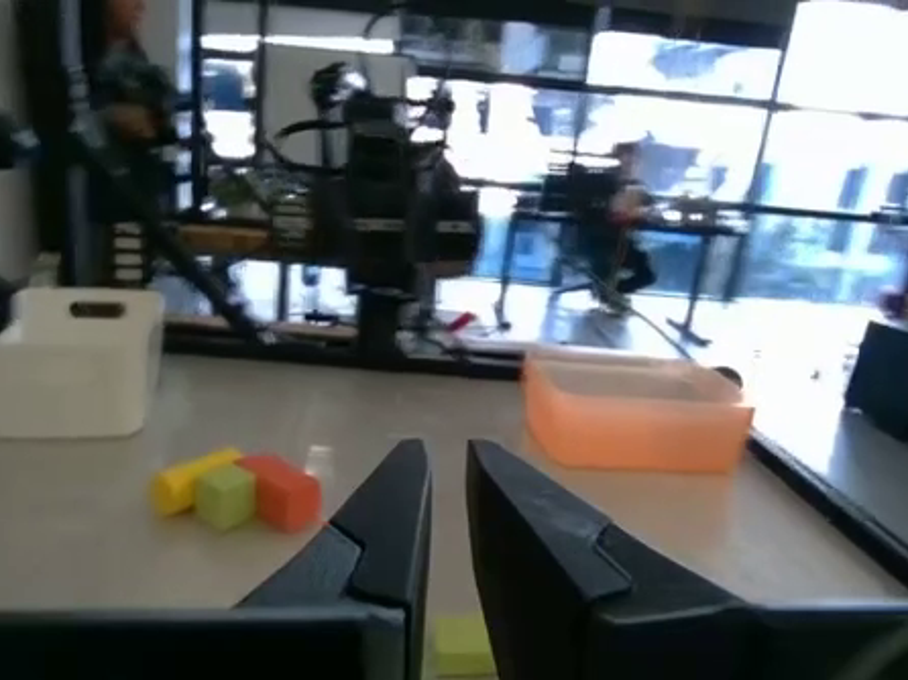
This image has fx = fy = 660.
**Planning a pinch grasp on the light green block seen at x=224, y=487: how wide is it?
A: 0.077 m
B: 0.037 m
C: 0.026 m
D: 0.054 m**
B

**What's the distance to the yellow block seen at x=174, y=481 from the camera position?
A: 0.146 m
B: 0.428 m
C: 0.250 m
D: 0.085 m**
B

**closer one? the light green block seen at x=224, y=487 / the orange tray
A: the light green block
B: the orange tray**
A

